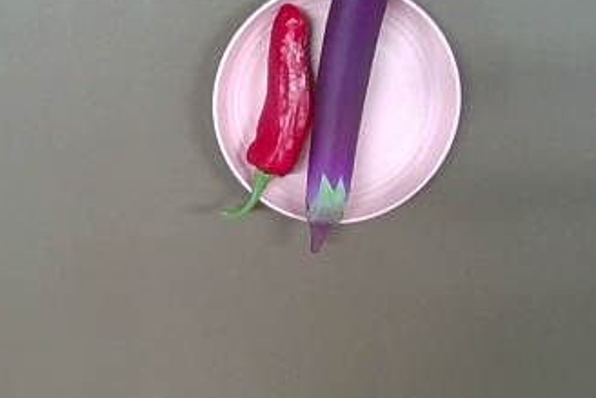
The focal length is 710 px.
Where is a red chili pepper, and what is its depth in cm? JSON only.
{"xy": [288, 113], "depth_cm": 55.5}
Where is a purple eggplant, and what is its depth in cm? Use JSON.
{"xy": [360, 0], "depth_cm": 50.6}
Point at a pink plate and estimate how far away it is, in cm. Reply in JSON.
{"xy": [413, 97], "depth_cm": 58.2}
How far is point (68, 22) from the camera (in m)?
0.583
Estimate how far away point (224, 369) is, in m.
0.664
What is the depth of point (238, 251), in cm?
63.1
